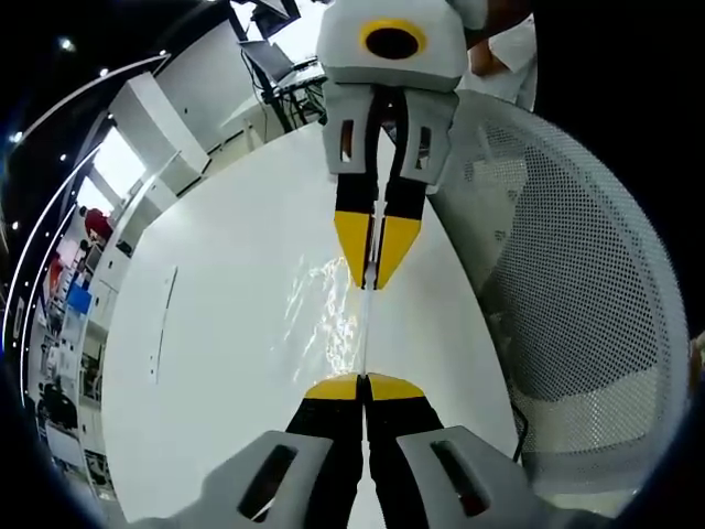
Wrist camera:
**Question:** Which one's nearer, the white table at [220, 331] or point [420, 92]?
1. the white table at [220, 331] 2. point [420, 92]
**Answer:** 2. point [420, 92]

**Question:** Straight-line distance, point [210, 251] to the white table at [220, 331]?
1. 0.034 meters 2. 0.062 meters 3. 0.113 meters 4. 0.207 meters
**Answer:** 4. 0.207 meters

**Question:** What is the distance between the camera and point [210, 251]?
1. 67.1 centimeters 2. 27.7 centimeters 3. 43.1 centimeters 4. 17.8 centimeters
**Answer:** 3. 43.1 centimeters

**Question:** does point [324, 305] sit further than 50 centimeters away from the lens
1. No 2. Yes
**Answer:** 1. No

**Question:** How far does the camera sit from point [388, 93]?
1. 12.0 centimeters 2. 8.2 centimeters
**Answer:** 1. 12.0 centimeters

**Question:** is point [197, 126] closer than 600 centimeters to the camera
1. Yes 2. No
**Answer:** 1. Yes

